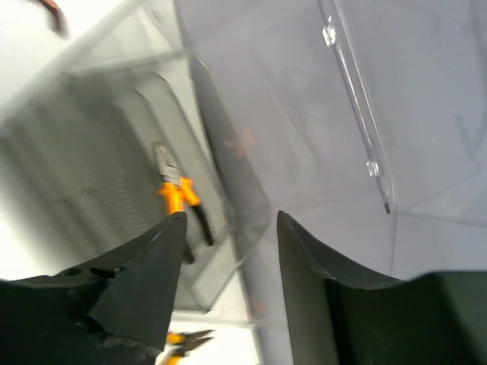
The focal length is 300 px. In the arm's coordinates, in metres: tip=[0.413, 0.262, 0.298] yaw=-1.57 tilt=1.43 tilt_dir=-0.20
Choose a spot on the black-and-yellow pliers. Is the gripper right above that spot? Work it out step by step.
Black-and-yellow pliers: pixel (176, 190)
Spot straight below the gripper: (10, 270)
Offset right in the picture: about 0.094 m
Offset up in the picture: about 0.091 m
Picture right, in the arm's axes = (cos(yaw), sin(yaw)) = (cos(-1.57), sin(-1.57)) = (0.001, -1.000)
Picture up, in the arm's axes = (-sin(yaw), cos(yaw)) = (1.000, 0.001)
Move = offset right * picture right + offset up * picture up = 0.094 * (0.001, -1.000) + 0.091 * (1.000, 0.001) = (0.091, -0.094) m
New position = tip + move = (0.413, 0.262) + (0.091, -0.094) = (0.504, 0.168) m
Length of the move = sqrt(0.091^2 + (-0.094)^2) = 0.131 m
Lined up (within 0.02 m)? 0.131 >= 0.02, so no
